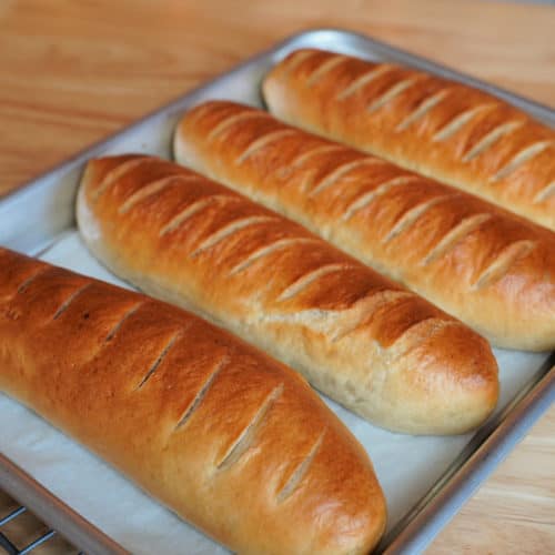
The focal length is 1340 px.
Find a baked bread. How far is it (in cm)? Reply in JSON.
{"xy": [286, 295], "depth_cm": 74.3}
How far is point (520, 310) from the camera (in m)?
0.749
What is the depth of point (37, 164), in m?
0.916
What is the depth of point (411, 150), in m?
0.865
